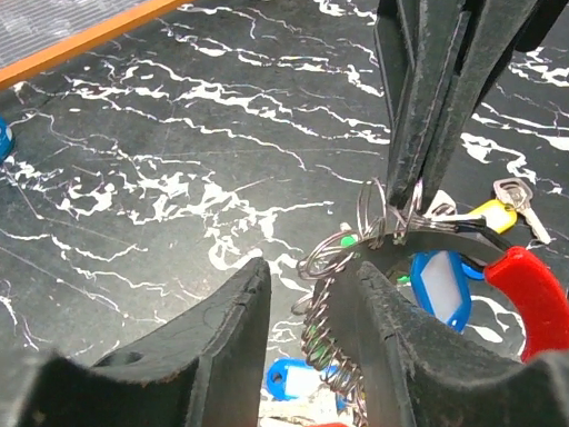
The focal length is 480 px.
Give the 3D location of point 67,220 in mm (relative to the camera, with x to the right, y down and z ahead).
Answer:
(-157, 5, 360)

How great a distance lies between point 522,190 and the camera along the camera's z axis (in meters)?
0.309

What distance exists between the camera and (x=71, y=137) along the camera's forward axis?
0.413 m

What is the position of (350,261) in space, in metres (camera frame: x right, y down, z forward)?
(0.021, 0.015, 0.151)

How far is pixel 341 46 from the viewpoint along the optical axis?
43.5 cm

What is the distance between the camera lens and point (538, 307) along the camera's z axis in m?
0.155

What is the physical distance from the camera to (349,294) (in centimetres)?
15.5

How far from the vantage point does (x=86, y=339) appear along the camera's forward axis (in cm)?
30.1

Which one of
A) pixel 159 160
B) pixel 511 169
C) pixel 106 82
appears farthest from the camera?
pixel 106 82

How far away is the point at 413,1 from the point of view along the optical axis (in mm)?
147

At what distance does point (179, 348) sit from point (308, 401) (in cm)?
19.8

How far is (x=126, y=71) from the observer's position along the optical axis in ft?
1.501

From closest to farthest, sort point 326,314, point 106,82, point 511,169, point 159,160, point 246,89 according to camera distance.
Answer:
point 326,314 < point 511,169 < point 159,160 < point 246,89 < point 106,82

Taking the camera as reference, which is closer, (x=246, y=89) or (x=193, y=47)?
(x=246, y=89)

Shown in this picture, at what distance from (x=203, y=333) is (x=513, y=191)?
0.926ft

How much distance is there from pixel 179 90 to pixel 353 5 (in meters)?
0.194

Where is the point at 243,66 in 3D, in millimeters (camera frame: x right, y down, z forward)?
(-36, -133, 438)

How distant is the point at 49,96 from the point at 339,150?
0.278m

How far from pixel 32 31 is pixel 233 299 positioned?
0.503m

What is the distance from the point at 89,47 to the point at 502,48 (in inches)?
16.93

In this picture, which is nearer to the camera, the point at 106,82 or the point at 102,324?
the point at 102,324

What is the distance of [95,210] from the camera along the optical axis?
361 millimetres

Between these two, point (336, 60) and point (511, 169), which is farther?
point (336, 60)
